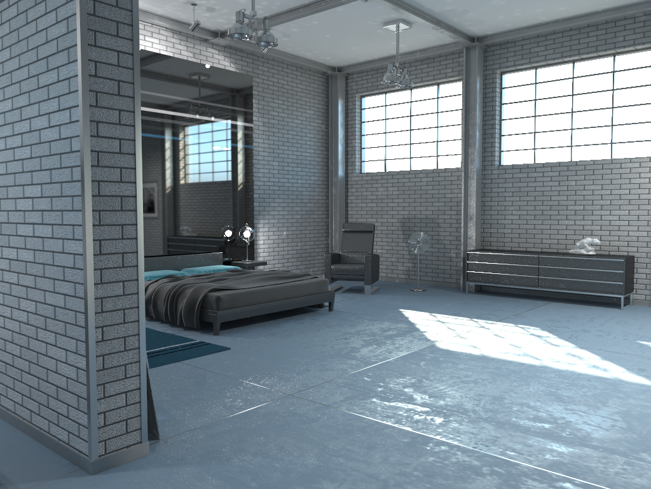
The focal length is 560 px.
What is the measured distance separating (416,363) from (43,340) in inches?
115

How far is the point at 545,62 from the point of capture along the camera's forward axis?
8.43 metres

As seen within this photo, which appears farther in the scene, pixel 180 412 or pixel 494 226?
pixel 494 226

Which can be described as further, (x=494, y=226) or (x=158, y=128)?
(x=494, y=226)

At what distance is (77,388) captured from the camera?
2858 millimetres

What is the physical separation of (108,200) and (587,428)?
3.01 metres

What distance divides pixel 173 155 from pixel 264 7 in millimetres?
2394

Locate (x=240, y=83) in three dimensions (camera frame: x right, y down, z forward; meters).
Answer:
(-1.36, -2.58, 9.01)

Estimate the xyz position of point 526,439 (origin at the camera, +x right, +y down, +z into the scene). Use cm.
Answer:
(114, 111, 321)

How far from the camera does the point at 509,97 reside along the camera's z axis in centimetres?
897

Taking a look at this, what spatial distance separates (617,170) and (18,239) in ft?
24.5

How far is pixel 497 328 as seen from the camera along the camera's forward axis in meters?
6.24

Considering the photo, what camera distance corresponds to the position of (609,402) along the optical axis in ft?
12.6

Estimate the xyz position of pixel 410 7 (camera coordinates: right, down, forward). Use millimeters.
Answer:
(1125, -3131, 7473)

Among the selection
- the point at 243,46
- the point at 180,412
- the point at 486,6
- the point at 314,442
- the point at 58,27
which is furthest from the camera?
the point at 243,46

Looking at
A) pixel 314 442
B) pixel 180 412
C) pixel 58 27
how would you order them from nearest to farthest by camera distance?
pixel 58 27, pixel 314 442, pixel 180 412

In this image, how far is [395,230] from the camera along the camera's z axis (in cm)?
1026

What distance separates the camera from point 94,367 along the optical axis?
2.77 metres

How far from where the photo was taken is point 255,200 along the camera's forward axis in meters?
9.55

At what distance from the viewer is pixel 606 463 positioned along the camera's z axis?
2903 mm

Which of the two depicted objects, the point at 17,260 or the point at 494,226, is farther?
the point at 494,226

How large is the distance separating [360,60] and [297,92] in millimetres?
1278

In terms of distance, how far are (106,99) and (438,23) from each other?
6.39m
